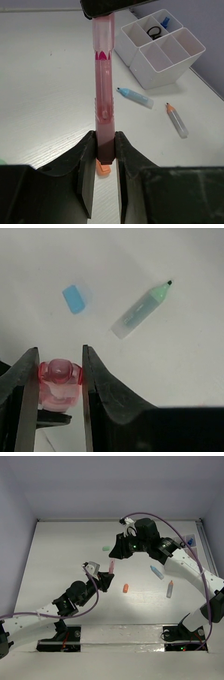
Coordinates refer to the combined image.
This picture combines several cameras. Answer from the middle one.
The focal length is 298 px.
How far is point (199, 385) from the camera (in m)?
0.37
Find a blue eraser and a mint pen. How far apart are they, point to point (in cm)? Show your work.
Blue eraser: at (74, 297), depth ≈ 46.4 cm
Mint pen: at (142, 310), depth ≈ 41.0 cm
Gap in the image plane ≈ 9.6 cm
Depth gap = 46.4 - 41.0 = 5.4 cm
Straight-line distance = √(gap in the image plane² + depth gap²) = √(9.6² + 5.4²) = 11.0 cm
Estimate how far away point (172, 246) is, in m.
0.40
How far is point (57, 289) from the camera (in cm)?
48.9
